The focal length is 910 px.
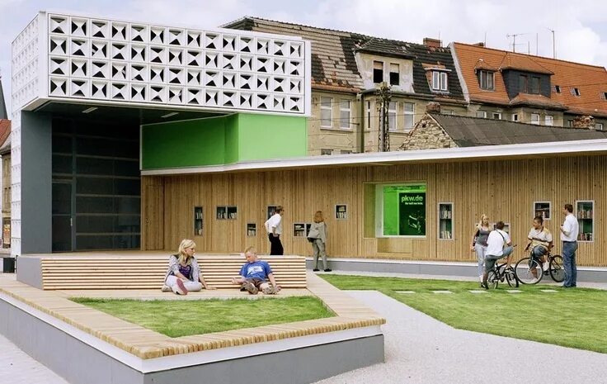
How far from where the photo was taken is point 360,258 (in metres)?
26.5

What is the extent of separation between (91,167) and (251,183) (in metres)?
6.41

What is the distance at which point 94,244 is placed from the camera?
32.1 meters

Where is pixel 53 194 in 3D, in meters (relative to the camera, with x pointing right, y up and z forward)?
(-8.48, -0.08, 30.98)

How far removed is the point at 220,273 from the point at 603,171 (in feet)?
35.6

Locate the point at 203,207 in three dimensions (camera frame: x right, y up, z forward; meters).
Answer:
(-3.39, -0.53, 30.94)

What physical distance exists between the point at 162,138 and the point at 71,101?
645 centimetres

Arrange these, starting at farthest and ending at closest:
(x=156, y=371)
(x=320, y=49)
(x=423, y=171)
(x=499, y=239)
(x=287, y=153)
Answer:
(x=320, y=49), (x=287, y=153), (x=423, y=171), (x=499, y=239), (x=156, y=371)

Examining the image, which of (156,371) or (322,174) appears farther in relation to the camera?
(322,174)

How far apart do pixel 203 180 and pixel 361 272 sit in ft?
27.0

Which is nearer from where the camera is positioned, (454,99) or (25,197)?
(25,197)

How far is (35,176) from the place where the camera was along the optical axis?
27406 millimetres

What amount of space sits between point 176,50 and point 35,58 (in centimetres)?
410

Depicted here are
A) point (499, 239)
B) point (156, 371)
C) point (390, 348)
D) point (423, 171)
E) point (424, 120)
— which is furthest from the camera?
point (424, 120)

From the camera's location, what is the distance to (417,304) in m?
16.0

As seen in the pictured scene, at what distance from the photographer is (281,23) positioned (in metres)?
48.2

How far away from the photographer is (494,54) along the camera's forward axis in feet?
194

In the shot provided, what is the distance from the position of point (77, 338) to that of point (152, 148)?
23016 mm

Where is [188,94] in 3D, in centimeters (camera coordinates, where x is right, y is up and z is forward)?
(-347, 293, 2755)

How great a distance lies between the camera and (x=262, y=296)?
1442 centimetres

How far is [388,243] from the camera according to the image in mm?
26609

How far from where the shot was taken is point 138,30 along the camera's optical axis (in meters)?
26.9
